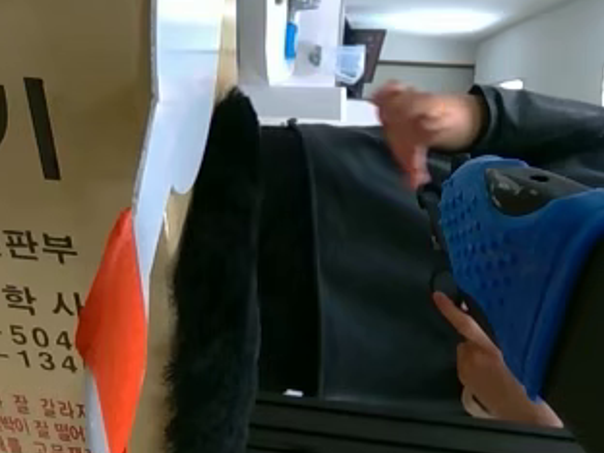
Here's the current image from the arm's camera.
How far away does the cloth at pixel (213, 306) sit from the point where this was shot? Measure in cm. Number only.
14.7
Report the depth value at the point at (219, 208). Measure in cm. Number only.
14.9
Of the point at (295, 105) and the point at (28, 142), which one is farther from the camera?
point at (295, 105)
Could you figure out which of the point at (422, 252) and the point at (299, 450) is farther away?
point at (422, 252)
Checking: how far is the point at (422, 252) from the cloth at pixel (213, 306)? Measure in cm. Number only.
91.2
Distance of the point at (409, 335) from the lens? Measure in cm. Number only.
102.7
